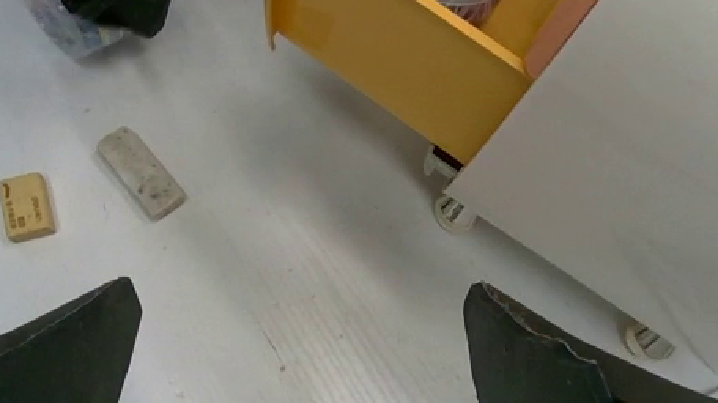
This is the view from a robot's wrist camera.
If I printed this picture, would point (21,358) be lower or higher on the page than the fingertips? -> Lower.
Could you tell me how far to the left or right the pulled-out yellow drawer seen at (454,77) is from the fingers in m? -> 0.05 meters right.
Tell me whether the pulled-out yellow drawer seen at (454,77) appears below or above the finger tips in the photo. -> Above.
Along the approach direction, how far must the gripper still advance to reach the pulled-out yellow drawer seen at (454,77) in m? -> Roughly 0.09 meters.
